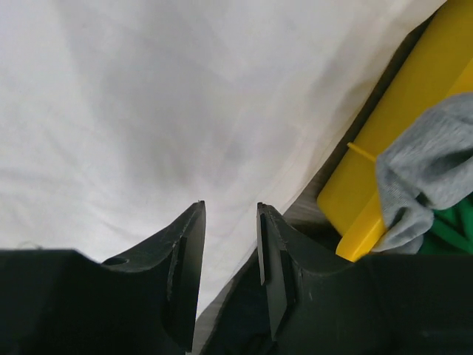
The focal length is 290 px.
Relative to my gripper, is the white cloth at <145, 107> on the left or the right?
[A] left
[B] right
A
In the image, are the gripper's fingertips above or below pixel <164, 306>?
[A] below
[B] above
B
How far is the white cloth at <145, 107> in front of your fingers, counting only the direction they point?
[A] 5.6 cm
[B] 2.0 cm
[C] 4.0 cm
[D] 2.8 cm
C
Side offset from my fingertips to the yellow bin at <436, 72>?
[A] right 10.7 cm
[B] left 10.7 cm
A
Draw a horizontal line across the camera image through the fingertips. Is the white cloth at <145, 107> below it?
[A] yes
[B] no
B
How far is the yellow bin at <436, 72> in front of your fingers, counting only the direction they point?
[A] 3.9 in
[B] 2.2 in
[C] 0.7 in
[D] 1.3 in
B
